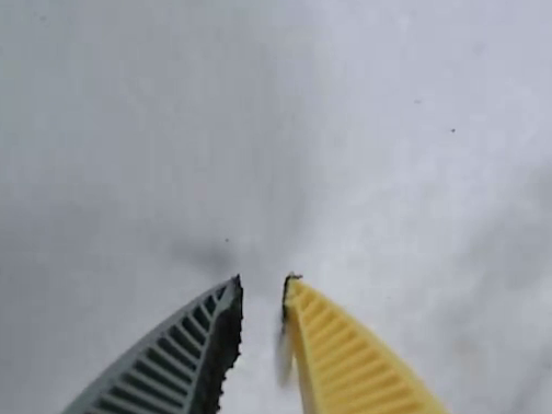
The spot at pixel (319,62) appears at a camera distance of 135 millimetres.
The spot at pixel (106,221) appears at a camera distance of 134 millimetres.
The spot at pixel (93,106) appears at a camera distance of 132 millimetres.
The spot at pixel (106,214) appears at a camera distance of 134 millimetres.
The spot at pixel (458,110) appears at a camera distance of 138 millimetres.
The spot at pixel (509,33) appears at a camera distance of 137 millimetres.
